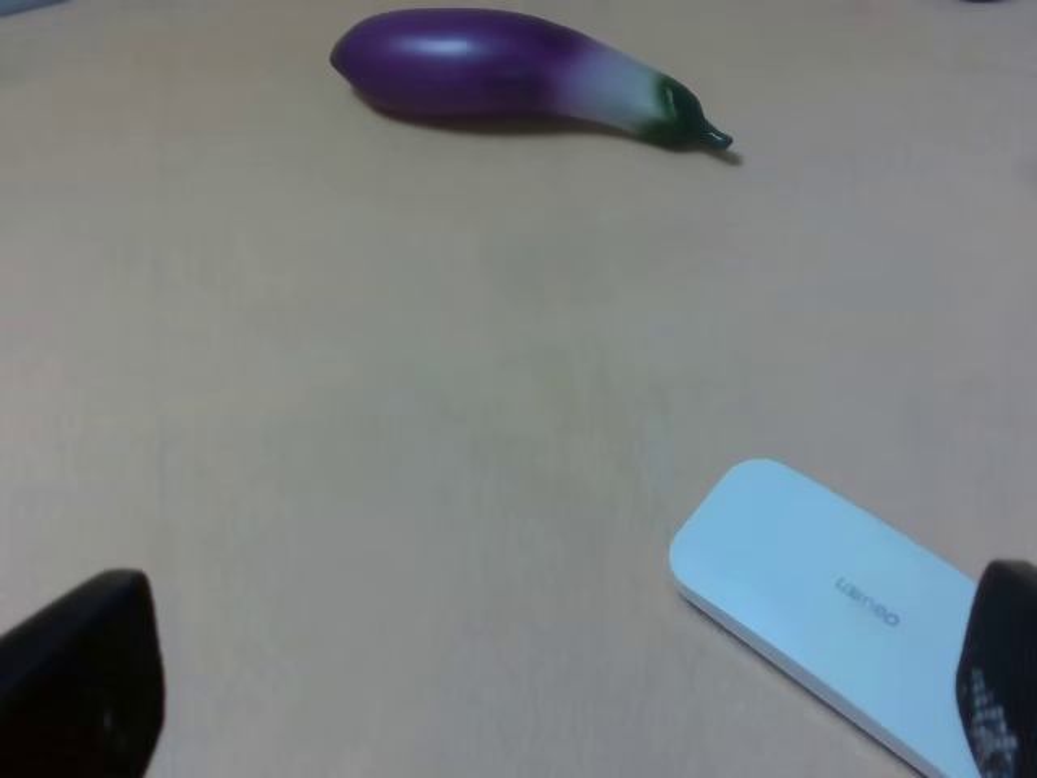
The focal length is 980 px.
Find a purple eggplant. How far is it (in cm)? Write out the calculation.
Position in the image: (501, 67)
Endpoints: (331, 53), (688, 89)
Apparent size = sqrt((688 - 331)^2 + (89 - 53)^2) = 359 px
True size: about 18.9 cm
Depth = focal length * true size / apparent size = 980 * 18.9 / 359 = 51.6 cm
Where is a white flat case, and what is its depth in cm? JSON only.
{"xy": [827, 602], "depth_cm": 32.9}
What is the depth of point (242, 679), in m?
0.344
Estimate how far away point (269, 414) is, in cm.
41.2
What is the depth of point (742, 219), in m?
0.462
